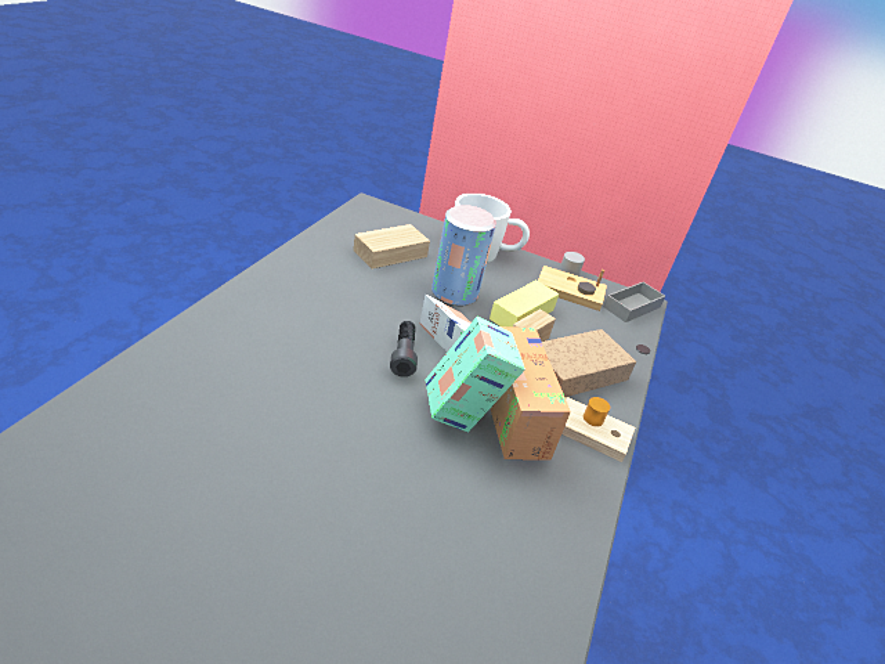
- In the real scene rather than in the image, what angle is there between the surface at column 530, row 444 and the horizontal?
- about 90 deg
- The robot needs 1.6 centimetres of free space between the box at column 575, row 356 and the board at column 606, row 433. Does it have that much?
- no
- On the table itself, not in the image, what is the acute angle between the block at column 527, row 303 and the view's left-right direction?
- about 47 deg
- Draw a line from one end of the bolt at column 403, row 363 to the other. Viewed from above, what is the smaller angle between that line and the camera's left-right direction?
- about 89 deg
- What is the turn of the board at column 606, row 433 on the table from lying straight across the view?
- about 27 deg
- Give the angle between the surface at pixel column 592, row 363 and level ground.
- about 0 deg
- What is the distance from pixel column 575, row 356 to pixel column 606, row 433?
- about 11.0 centimetres
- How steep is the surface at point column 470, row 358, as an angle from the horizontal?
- about 66 deg
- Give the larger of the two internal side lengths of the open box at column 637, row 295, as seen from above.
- about 8.4 centimetres
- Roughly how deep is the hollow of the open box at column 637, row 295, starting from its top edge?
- about 1.9 centimetres
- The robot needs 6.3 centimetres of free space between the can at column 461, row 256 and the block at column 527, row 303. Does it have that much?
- no
